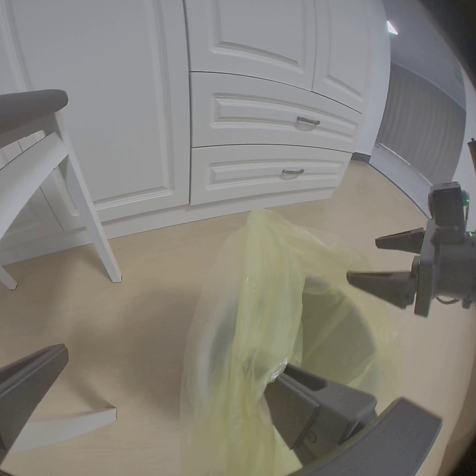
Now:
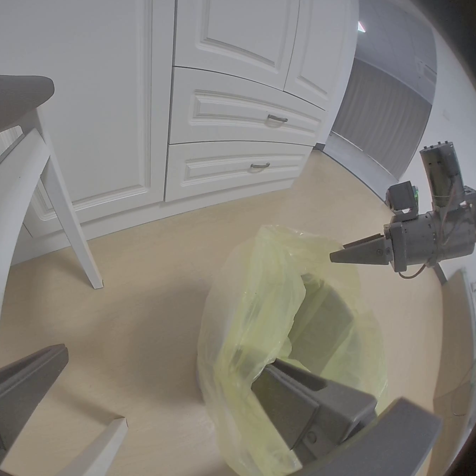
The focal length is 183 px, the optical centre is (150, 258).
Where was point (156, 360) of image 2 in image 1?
[158, 358]
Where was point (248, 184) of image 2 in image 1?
[281, 192]
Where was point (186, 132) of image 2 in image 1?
[208, 135]
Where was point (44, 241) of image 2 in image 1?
[73, 235]
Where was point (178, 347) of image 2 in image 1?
[183, 349]
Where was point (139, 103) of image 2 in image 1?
[159, 109]
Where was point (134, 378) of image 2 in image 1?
[133, 371]
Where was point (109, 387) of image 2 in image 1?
[108, 376]
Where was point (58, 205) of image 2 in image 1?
[79, 203]
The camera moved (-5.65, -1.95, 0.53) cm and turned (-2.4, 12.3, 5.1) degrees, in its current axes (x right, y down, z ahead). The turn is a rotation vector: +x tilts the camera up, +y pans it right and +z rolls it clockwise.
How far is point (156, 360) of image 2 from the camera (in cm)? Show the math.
Match in image 1: (158, 358)
Lens distortion: too large to triangulate
Depth ≈ 36.8 cm
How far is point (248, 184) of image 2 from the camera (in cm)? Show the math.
Match in image 1: (281, 192)
Lens distortion: too large to triangulate
Depth ≈ 66.1 cm
